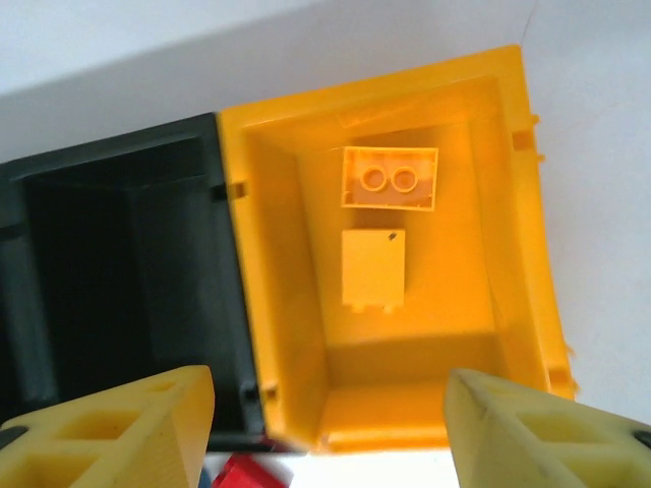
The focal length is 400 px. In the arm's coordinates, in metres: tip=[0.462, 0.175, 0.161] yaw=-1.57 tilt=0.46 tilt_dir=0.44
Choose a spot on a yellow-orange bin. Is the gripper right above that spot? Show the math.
Yellow-orange bin: pixel (446, 282)
Going straight down, the gripper lands at: (374, 299)
Error right in the image: about 0.037 m
Error up in the image: about 0.006 m
Image right, in the arm's axes = (cos(yaw), sin(yaw)) = (cos(-1.57), sin(-1.57)) = (0.001, -1.000)
Image up, in the arm's axes = (-sin(yaw), cos(yaw)) = (1.000, 0.001)
Move = error right * image right + error up * image up = 0.037 * (0.001, -1.000) + 0.006 * (1.000, 0.001) = (0.006, -0.037) m
Target = tip + move = (0.462, 0.175) + (0.006, -0.037) = (0.468, 0.138) m
Distance to move = sqrt(0.006^2 + (-0.037)^2) = 0.037 m
Lined up (within 0.02 m)? 0.037 >= 0.02, so no
